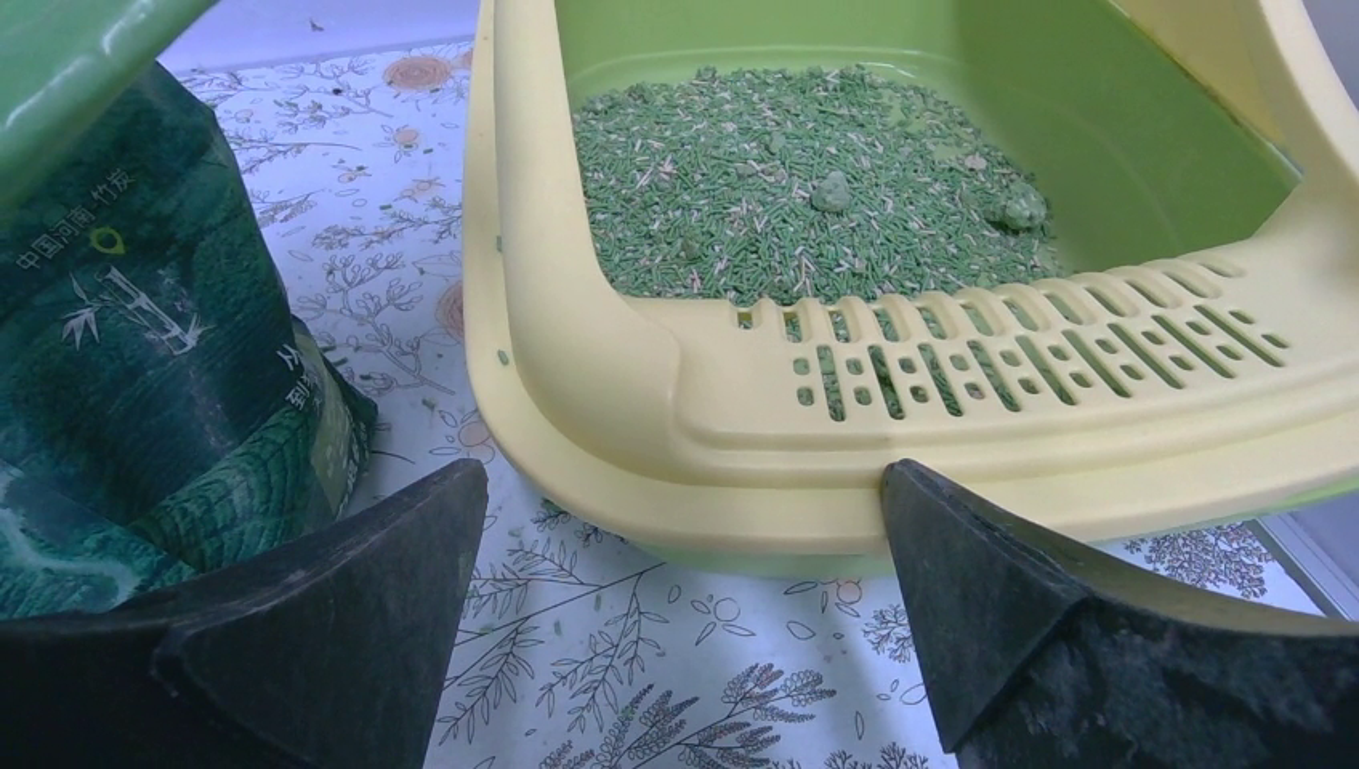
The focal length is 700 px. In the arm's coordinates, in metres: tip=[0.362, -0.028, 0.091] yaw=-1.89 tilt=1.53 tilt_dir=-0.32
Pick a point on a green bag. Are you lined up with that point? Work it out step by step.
Green bag: pixel (186, 425)
Spot straight below the gripper: (682, 477)
Offset right in the image ≈ -0.108 m
Offset up in the image ≈ 0.008 m
Image right, in the arm's axes = (cos(yaw), sin(yaw)) = (cos(-1.89), sin(-1.89)) = (-0.314, -0.949)
Image up, in the arm's axes = (-sin(yaw), cos(yaw)) = (0.949, -0.314)
Move = offset right * image right + offset up * image up = -0.108 * (-0.314, -0.949) + 0.008 * (0.949, -0.314) = (0.042, 0.100) m
Target = tip + move = (0.362, -0.028) + (0.042, 0.100) = (0.404, 0.072) m
Length of the move = sqrt(0.042^2 + 0.100^2) = 0.108 m
Lined up (within 0.02 m)? 0.108 >= 0.02, so no
